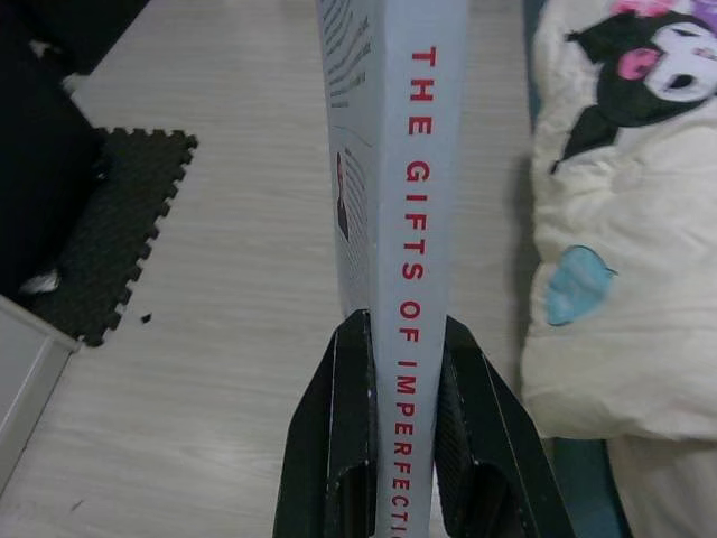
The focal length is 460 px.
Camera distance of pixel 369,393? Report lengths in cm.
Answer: Estimated at 7.2 cm.
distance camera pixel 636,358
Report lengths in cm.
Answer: 38.7 cm or so.
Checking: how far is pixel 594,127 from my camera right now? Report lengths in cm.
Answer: Looks like 51.8 cm.
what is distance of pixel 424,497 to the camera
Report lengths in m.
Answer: Around 0.089 m.
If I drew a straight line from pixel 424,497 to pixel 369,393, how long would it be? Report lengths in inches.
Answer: Looks like 1.3 in.
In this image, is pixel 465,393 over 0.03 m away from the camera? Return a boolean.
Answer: True
